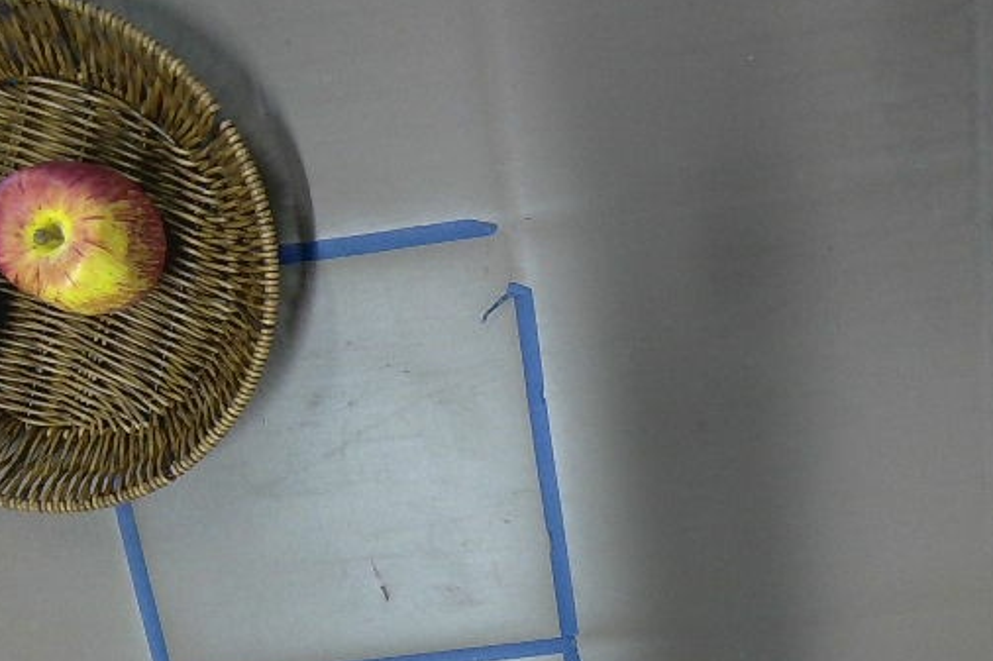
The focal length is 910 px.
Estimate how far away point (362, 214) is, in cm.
46.8
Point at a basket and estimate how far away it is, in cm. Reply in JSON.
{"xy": [77, 414], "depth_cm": 48.7}
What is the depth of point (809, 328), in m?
0.478
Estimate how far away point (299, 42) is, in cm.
45.0
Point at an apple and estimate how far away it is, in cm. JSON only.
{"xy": [73, 232], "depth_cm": 40.4}
